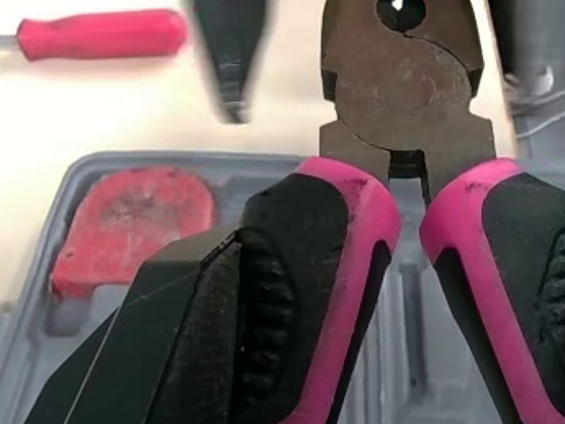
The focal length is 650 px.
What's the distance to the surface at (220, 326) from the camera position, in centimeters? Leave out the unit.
7.3
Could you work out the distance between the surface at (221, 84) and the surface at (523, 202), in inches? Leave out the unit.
2.4
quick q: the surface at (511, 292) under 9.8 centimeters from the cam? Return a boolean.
true
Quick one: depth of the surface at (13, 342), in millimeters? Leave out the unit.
235
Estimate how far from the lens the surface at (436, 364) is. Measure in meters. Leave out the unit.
0.225
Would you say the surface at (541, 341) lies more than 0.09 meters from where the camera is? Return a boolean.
false
